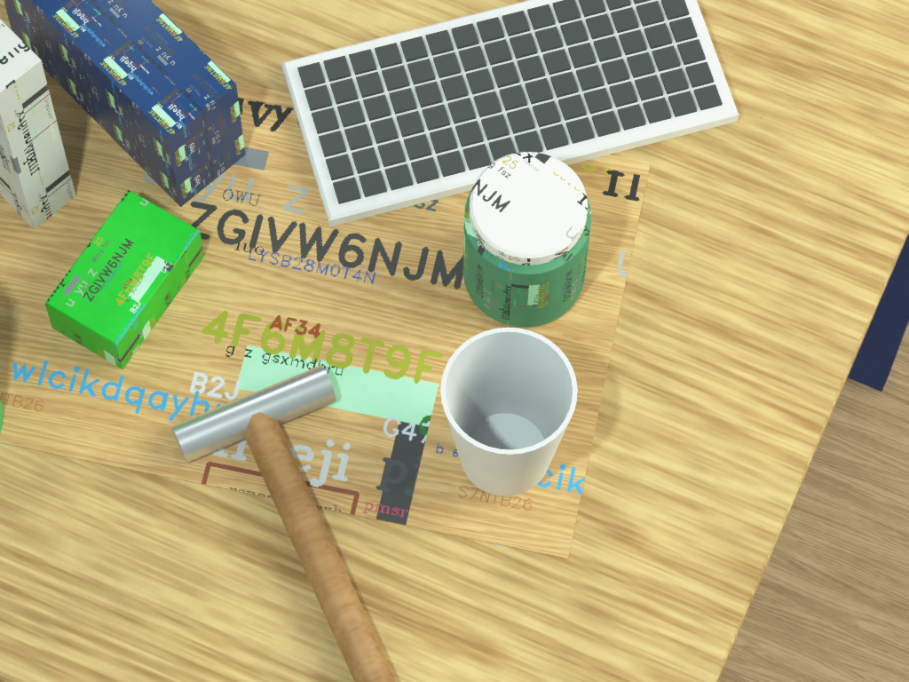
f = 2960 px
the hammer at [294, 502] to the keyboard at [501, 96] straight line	0.34 metres
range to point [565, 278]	1.99 metres
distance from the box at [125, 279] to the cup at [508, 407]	0.27 metres
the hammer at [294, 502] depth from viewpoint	1.97 metres
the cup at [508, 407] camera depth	2.01 metres
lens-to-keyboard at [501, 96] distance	2.10 metres
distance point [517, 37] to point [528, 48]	0.01 metres
